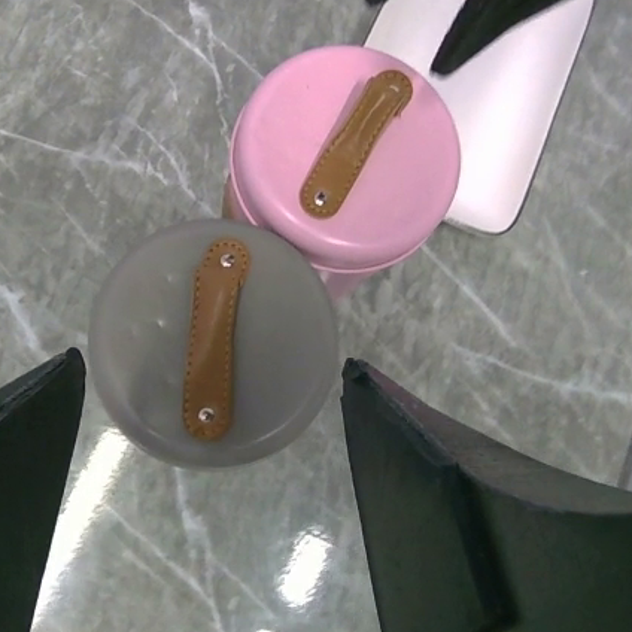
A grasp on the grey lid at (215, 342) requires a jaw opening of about 10.2 cm.
